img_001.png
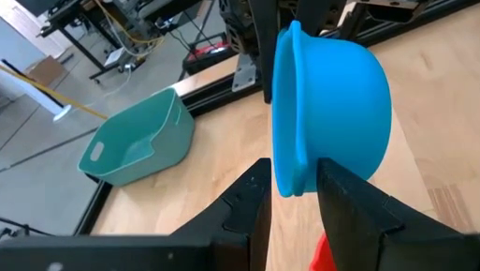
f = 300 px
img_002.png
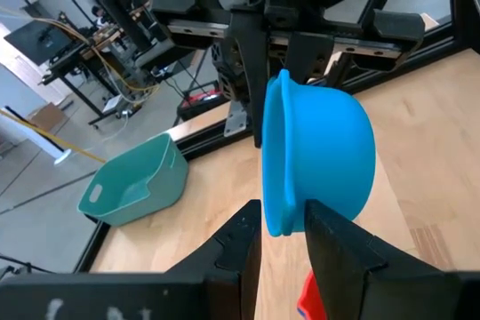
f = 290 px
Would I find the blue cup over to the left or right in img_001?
right
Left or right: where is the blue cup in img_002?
right
